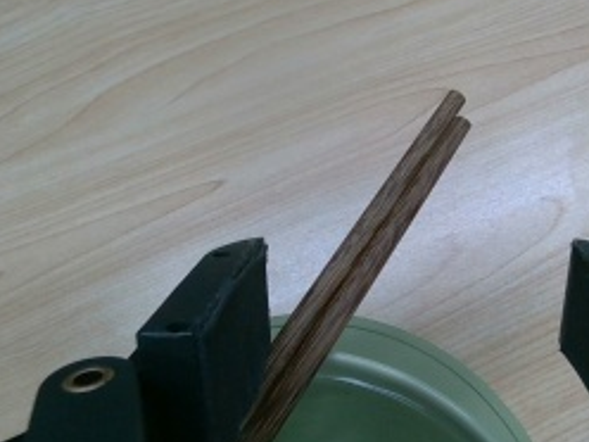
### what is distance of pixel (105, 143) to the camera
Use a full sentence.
The photo places pixel (105, 143) at a depth of 23.1 cm.

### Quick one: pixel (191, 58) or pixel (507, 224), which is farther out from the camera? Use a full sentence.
Given pixel (507, 224) and pixel (191, 58), the farther one from the lens is pixel (191, 58).

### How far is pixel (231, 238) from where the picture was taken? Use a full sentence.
Looking through the camera, pixel (231, 238) is about 20.2 cm away.

